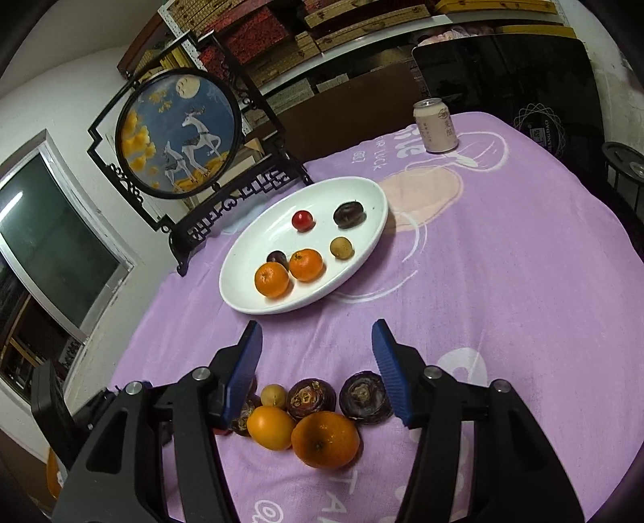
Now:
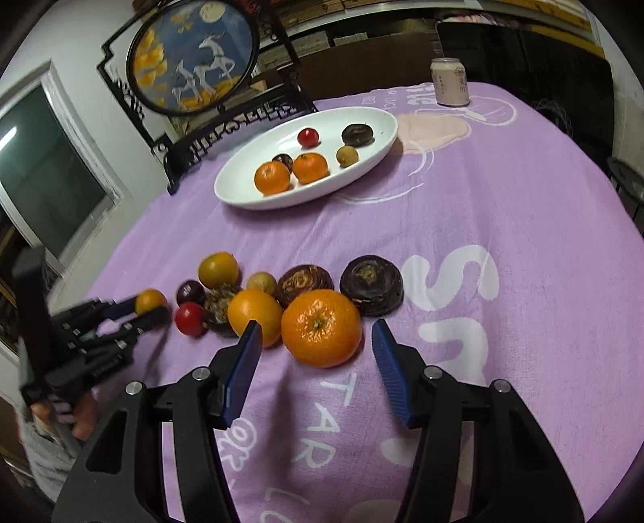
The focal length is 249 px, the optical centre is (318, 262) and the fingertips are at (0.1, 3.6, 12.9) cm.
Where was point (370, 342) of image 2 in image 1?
[366, 447]
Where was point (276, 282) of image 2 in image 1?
[286, 394]
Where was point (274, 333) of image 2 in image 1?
[287, 442]
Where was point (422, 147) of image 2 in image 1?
[415, 219]
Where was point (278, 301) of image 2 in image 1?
[289, 413]
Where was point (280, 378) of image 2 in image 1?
[297, 473]
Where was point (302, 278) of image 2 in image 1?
[306, 395]
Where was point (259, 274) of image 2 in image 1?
[270, 387]
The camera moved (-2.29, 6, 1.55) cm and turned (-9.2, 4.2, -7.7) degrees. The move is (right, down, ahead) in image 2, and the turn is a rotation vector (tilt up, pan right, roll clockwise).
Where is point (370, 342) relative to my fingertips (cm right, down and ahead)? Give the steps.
Same point in image 1: (366, 447)
Lens distortion: too large to triangulate
Estimated depth ≈ 14.2 cm
Right of the camera ≈ 3.1 cm
Down from the camera ≈ 4.8 cm
From the fingertips = (right, down, depth) − fingertips = (3.1, 4.8, 14.2) − (0.1, 3.6, 12.9) = (3.0, 1.2, 1.3) cm
Between the fingers? maybe
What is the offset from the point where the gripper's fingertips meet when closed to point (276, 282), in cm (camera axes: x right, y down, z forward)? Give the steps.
Same point in image 1: (286, 394)
Lens distortion: too large to triangulate
Estimated depth ≈ 18.8 cm
Right of the camera = (x − centre x) × depth / focal length = (276 − 318) × 18.8 / 249 = -3.2 cm
Down from the camera = (y − centre y) × depth / focal length = (282 − 262) × 18.8 / 249 = 1.5 cm
From the fingertips = (right, down, depth) − fingertips = (-3.2, 1.5, 18.8) − (0.1, 3.6, 12.9) = (-3.3, -2.1, 5.9) cm
Between the fingers? no
